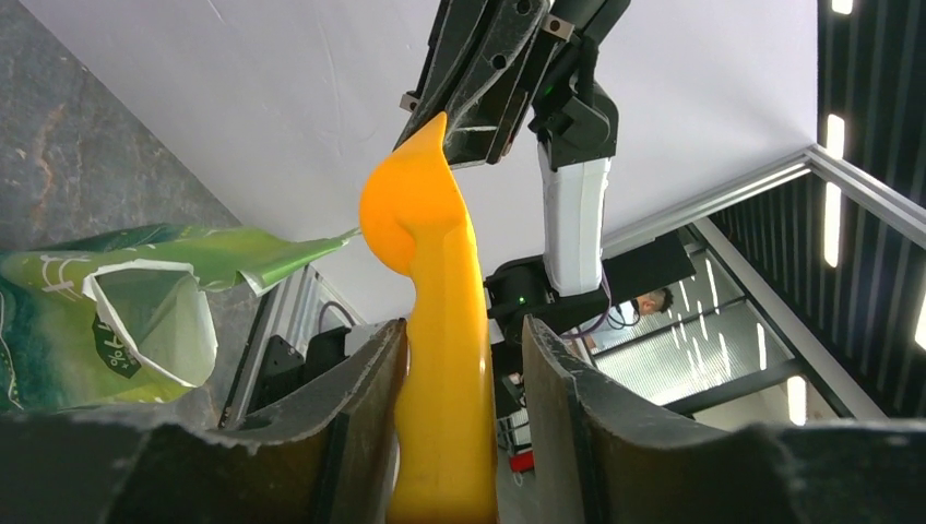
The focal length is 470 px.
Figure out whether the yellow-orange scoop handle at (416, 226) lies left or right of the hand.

Left

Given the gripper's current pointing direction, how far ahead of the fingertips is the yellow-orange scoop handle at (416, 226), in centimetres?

Approximately 4.3 centimetres

